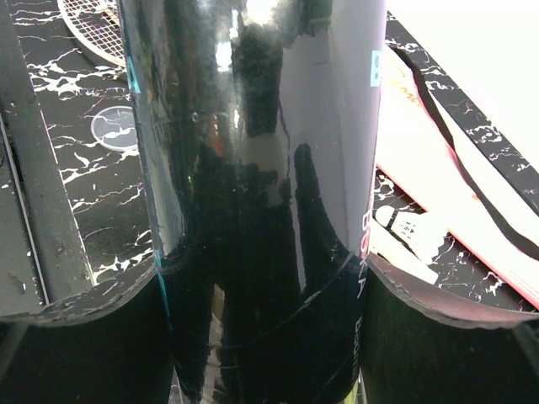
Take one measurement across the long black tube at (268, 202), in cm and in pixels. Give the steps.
Actual size ≈ 5.8 cm
Endpoints: (147, 202), (370, 202)
Apparent size = 370 - 147 = 223 px
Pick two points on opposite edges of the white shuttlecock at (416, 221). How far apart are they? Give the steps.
Actual size ≈ 4.6 cm
Endpoints: (401, 239), (426, 212)
Apparent size = sqrt((426 - 401)^2 + (239 - 212)^2) = 37 px
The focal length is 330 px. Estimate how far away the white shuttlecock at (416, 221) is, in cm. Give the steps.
Depth = focal length * actual size / apparent size = 330 * 4.6 / 37 = 41.0 cm
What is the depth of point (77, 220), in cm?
33.3
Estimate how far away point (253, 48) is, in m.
0.061
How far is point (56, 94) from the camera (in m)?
0.400
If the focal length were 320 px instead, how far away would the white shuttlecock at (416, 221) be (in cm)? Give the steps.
Depth = focal length * actual size / apparent size = 320 * 4.6 / 37 = 39.8 cm
